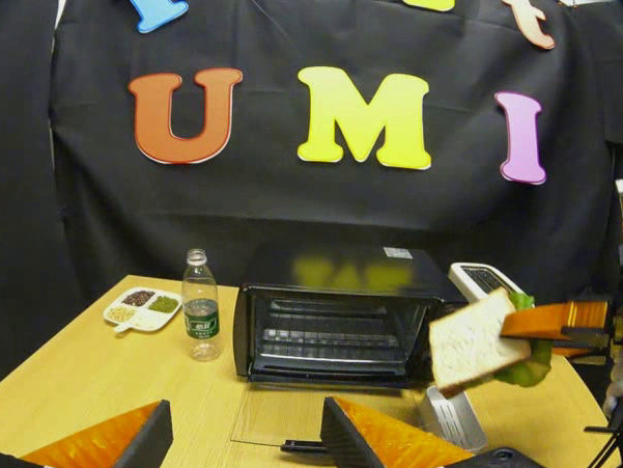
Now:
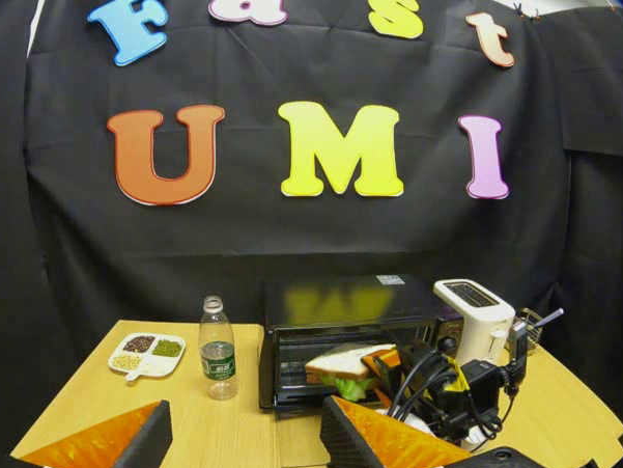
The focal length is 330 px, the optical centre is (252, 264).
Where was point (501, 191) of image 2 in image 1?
[537, 176]
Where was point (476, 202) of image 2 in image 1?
[510, 185]
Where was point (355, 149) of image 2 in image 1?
[378, 117]
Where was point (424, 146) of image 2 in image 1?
[455, 120]
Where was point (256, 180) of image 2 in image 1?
[273, 142]
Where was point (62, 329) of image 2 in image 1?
[75, 283]
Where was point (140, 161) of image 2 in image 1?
[158, 121]
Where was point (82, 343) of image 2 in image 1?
[93, 296]
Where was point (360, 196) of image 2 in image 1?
[382, 166]
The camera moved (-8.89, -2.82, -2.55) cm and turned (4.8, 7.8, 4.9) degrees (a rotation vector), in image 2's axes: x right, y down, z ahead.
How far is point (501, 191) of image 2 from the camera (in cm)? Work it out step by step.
In image 1: (537, 176)
Lens distortion: too large to triangulate
Estimated depth ≈ 78.5 cm
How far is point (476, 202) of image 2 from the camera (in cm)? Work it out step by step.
In image 1: (510, 185)
Lens distortion: too large to triangulate
Estimated depth ≈ 80.6 cm
